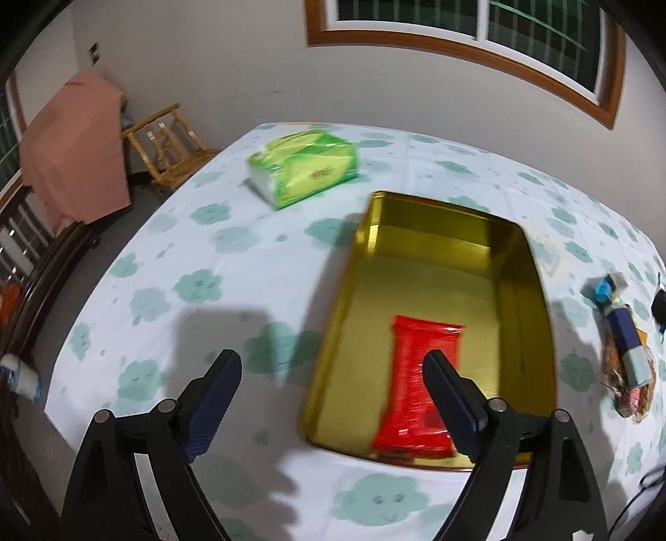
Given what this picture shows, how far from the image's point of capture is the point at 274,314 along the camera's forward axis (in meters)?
0.227

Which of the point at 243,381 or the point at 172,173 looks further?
the point at 172,173

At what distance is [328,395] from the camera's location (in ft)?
0.594

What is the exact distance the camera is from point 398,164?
0.383 metres

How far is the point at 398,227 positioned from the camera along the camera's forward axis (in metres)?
0.277

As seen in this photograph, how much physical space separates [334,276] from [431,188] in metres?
0.216

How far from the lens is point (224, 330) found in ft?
0.717

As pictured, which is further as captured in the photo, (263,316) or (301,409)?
(263,316)

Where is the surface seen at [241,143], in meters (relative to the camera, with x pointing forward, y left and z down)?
(0.481, 0.200, -0.306)

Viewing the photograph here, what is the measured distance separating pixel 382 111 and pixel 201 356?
1188 mm

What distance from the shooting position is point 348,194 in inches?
13.07

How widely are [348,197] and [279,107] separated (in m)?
1.102

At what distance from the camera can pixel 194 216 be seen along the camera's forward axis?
1.073ft

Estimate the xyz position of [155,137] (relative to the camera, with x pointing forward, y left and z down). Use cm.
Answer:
(104.5, 101.8, -84.1)

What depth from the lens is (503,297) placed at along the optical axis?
0.226 meters

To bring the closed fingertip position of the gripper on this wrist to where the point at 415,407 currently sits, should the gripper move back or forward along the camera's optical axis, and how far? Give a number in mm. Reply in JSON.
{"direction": "forward", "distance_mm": 26}

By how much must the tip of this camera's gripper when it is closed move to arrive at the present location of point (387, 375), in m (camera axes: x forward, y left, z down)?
(0.060, -0.044, 0.039)

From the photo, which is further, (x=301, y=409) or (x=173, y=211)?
(x=173, y=211)

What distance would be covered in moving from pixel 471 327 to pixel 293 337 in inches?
6.34

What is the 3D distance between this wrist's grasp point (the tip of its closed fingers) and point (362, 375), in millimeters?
76

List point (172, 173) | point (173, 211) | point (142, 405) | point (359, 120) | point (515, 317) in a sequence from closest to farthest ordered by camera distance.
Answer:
point (142, 405) < point (515, 317) < point (173, 211) < point (359, 120) < point (172, 173)

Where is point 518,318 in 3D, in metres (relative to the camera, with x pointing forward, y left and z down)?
(0.205, -0.185, 0.036)

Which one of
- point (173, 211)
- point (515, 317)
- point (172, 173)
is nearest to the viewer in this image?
point (515, 317)

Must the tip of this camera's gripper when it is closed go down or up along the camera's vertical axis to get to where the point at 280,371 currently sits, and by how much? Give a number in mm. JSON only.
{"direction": "down", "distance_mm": 36}

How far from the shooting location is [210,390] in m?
0.077

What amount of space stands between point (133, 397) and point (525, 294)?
0.394 meters

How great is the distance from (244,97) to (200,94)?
1.048 ft
